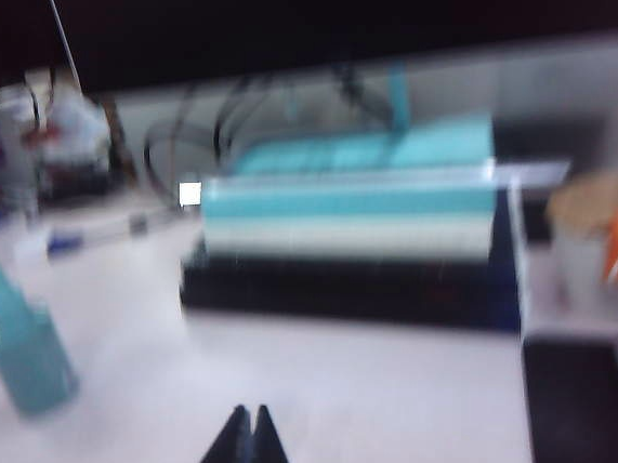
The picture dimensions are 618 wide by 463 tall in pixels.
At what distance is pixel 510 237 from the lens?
401 mm

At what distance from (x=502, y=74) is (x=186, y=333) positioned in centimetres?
43.2

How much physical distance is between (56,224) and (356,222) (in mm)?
523

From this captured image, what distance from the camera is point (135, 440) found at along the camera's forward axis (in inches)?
13.27

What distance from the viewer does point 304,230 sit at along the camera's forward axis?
0.428m

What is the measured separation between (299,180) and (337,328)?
13.4cm

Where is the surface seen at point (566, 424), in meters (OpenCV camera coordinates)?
(0.153, 0.115, 0.298)

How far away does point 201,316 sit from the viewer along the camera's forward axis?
459mm

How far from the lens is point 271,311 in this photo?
0.431 meters

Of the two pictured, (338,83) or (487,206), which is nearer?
(487,206)

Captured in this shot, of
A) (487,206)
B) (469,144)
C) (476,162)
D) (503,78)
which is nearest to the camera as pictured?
(487,206)

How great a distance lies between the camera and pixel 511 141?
1.887 ft

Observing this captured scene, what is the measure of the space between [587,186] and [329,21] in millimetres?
240

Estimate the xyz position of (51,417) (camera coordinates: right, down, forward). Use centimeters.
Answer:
(-19.2, 13.8, 36.9)

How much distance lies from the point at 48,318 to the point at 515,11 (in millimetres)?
418

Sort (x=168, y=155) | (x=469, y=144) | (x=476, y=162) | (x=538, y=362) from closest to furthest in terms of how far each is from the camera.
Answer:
(x=538, y=362), (x=476, y=162), (x=469, y=144), (x=168, y=155)

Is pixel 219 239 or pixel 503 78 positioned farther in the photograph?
pixel 503 78

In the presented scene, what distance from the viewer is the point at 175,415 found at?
1.157 feet

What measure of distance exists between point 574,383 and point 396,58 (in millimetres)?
273

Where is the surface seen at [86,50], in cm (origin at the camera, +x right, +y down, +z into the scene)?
(-21.5, -17.5, 47.1)

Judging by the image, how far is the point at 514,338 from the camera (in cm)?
37.0

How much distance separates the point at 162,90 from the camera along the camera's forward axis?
472 mm

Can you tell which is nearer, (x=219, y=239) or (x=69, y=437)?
(x=69, y=437)
